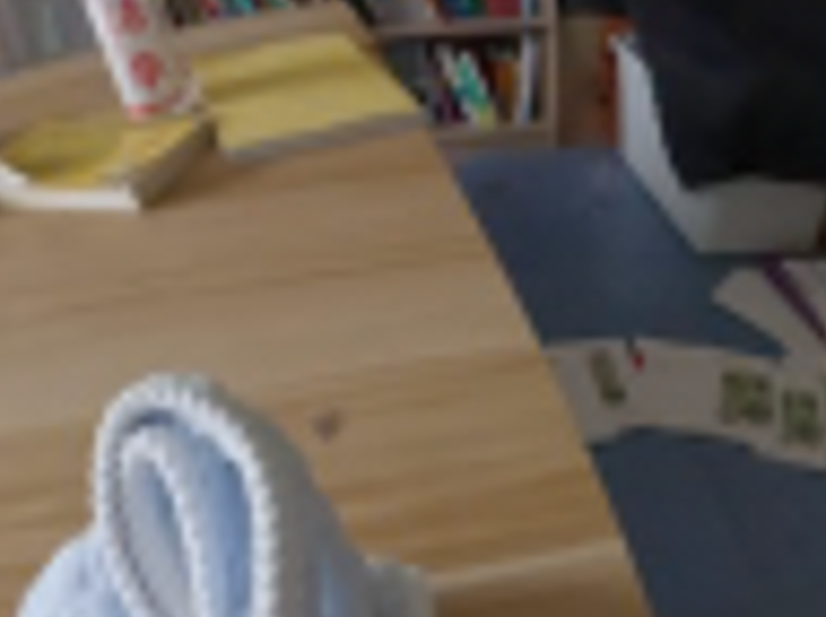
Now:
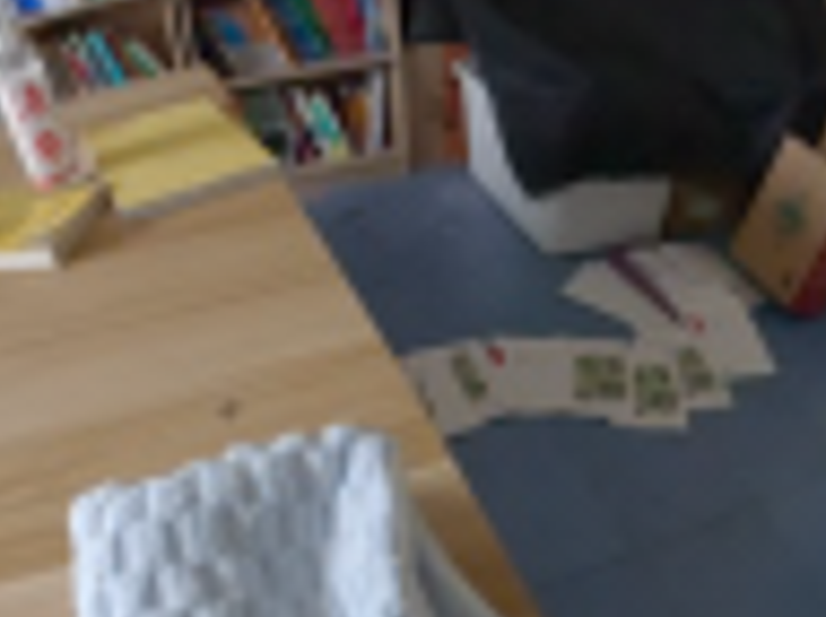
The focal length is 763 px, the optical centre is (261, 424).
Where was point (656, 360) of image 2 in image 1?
[804, 386]
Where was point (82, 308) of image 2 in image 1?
[165, 265]
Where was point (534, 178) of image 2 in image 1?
[691, 168]
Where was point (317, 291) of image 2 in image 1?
[461, 273]
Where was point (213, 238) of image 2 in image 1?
[334, 193]
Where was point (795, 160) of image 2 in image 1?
out of view
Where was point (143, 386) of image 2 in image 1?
[221, 377]
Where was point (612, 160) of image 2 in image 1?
[775, 159]
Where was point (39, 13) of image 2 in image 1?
out of view
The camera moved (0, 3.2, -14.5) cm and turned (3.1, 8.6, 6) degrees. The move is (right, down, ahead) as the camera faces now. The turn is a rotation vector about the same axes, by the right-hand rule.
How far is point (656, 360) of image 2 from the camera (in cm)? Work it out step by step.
Same point in image 1: (804, 386)
Lens distortion: too large to triangulate
Depth by eye ≈ 153.8 cm
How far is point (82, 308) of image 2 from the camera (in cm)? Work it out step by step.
Same point in image 1: (165, 265)
Lens distortion: small
With the camera's turn undone = (165, 265) rotated by (-3.1, -8.6, -6) degrees = (33, 320)
Disparity in x = 33 - 82 = -49 px
Pixels from centre = 33 - 261 = -228 px
Depth = (focal length · move right - pixels from centre · move ahead) / disparity = (763 · 0 - (-228) · (-14.5)) / (-49) = (0 - 3306) / (-49) = -3306 / (-49) = 67.5 cm
